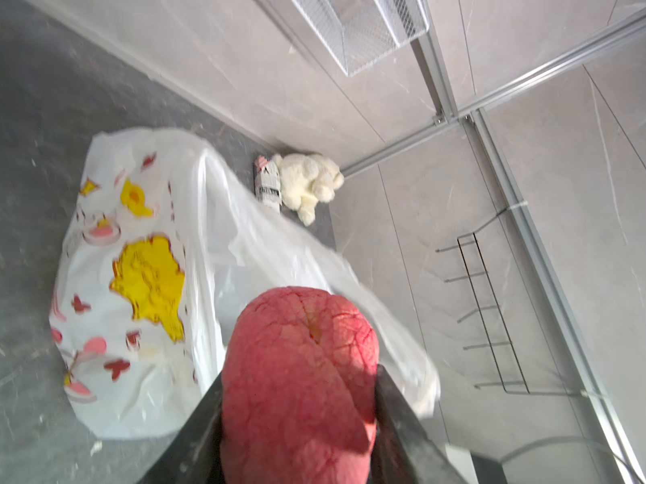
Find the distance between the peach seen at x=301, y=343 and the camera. 7.8cm
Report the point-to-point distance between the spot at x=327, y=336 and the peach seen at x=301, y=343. 0.9cm
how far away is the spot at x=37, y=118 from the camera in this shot 30.0cm
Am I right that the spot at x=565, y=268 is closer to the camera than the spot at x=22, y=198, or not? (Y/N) N
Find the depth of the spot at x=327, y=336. 8.3cm
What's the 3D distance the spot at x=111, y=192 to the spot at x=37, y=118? 19.9cm
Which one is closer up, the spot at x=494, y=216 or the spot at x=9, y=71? the spot at x=9, y=71
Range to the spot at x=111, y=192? 23.2cm
